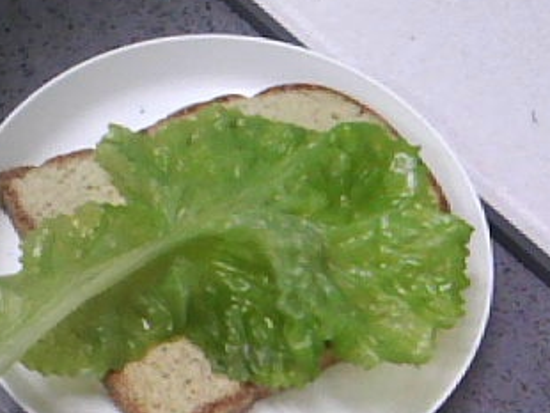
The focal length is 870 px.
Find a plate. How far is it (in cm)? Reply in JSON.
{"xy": [132, 84], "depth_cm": 34.3}
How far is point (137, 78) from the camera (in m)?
0.342
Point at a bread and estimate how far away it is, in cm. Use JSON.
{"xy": [176, 401], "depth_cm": 26.9}
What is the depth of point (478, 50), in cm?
38.6
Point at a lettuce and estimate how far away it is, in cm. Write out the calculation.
Position in the image: (279, 243)
Edges: (22, 253), (467, 241)
Size in pixels = √((467 - 22)² + (253 - 241)²) = 445 px
Physical size ≈ 14.1 cm
Distance from the camera = focal length · physical size / size in pixels = 870 · 14.1 / 445 = 27.6 cm
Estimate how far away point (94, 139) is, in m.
0.335
